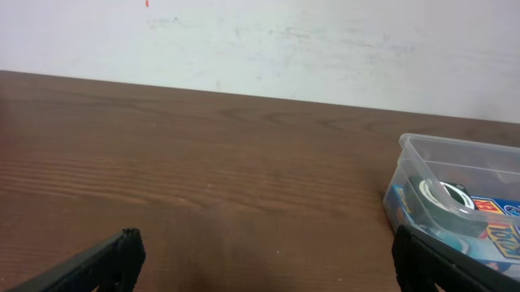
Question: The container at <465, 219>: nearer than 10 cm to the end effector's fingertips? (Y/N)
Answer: N

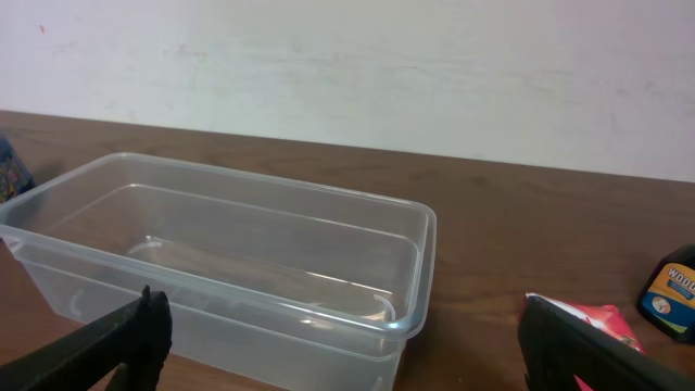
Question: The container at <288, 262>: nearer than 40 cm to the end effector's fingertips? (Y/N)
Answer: Y

